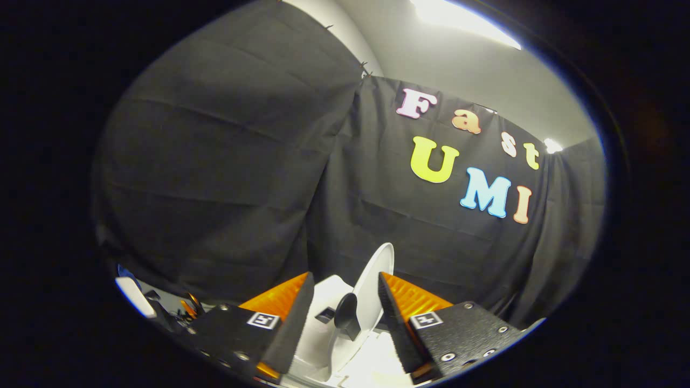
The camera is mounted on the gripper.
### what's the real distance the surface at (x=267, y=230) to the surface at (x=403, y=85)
approx. 1553 millimeters

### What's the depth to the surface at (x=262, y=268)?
approx. 754 millimeters

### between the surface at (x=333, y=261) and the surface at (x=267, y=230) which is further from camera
the surface at (x=333, y=261)

